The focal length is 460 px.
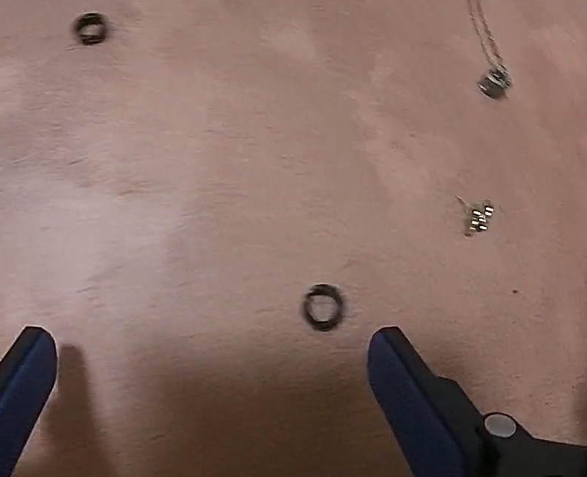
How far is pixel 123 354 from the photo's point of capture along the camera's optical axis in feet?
0.407

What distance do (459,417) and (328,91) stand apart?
4.65 inches

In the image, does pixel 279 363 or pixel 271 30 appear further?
pixel 271 30

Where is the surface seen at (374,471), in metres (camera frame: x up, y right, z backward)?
(-0.074, 0.028, -0.131)

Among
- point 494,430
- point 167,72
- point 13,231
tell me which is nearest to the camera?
point 494,430

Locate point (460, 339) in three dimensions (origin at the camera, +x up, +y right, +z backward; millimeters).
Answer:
(-34, 58, -146)

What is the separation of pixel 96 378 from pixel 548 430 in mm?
163

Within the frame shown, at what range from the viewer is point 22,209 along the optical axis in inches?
4.99

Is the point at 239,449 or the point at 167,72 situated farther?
the point at 167,72

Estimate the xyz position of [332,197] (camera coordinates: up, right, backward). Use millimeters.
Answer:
(13, 13, -148)

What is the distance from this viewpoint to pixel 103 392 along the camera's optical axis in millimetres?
120

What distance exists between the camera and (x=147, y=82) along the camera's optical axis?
145 mm

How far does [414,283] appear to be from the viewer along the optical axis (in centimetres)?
14.7

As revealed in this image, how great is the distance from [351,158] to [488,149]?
6.0 cm

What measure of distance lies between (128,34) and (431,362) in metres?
0.157

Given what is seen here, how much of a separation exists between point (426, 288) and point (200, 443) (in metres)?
0.086

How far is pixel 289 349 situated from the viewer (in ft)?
0.441

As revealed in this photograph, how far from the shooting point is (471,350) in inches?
5.76

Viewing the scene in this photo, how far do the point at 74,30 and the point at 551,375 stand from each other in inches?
8.86

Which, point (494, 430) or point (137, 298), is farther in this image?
point (137, 298)

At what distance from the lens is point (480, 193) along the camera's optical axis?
0.161 metres

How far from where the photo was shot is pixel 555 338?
0.154 meters

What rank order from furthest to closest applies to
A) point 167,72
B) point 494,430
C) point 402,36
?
point 402,36, point 167,72, point 494,430
